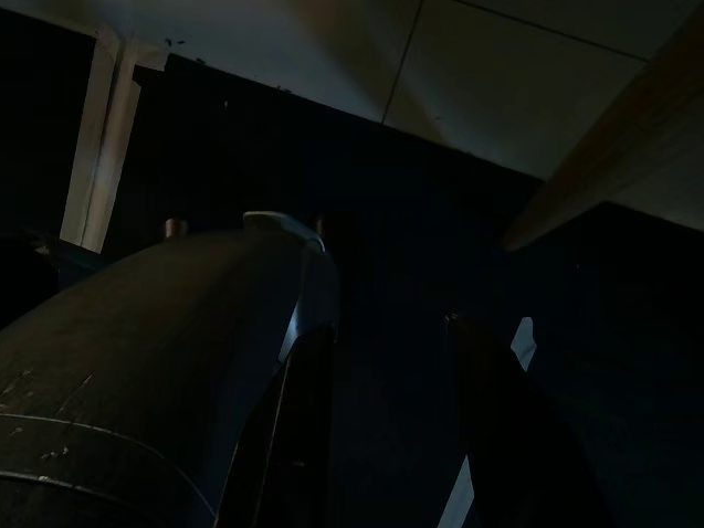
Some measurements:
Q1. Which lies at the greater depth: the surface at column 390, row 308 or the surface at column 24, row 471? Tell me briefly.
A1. The surface at column 390, row 308 is further away.

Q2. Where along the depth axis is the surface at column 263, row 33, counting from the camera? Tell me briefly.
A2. Depth: 60.1cm.

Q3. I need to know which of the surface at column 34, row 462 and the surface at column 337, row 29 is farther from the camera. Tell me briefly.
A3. The surface at column 337, row 29 is the farther one.

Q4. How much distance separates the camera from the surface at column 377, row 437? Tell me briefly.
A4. 65.0cm from the camera.

